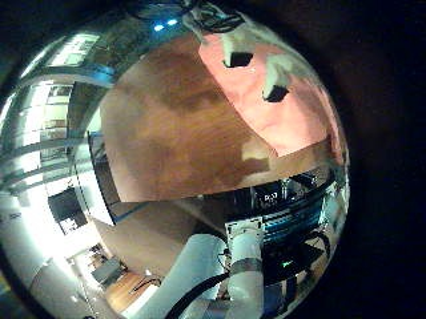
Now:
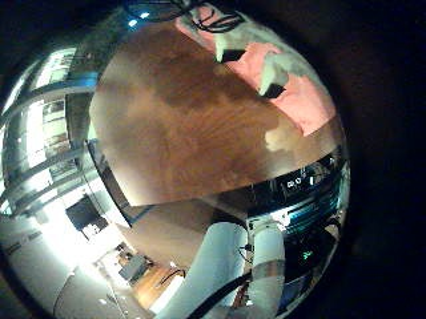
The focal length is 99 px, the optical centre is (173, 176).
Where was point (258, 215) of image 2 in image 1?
[237, 221]
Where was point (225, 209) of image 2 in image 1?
[205, 220]
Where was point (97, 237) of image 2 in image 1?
[74, 233]
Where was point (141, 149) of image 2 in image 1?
[143, 150]
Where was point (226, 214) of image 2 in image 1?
[206, 226]
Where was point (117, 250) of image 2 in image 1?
[92, 251]
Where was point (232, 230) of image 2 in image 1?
[211, 241]
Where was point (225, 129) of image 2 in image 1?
[214, 146]
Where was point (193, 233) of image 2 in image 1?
[172, 243]
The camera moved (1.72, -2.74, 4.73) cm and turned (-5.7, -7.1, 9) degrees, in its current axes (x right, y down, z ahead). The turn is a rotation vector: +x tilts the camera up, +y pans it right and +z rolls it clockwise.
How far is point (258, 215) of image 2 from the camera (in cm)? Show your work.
Same point in image 1: (237, 221)
Lens distortion: too large to triangulate
Estimated depth ≈ 21.5 cm
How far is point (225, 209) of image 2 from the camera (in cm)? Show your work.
Same point in image 1: (205, 220)
Lens distortion: too large to triangulate
Estimated depth ≈ 101.5 cm
